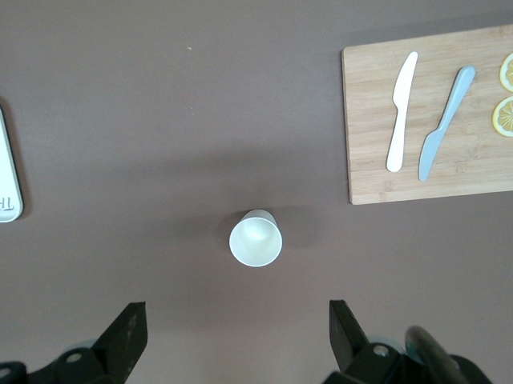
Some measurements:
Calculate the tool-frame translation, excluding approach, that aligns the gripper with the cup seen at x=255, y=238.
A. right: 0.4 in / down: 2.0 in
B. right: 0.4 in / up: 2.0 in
A
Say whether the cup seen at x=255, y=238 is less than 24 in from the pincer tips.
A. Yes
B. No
A
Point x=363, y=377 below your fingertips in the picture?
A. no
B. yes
B
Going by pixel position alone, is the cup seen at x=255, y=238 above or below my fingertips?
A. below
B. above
B
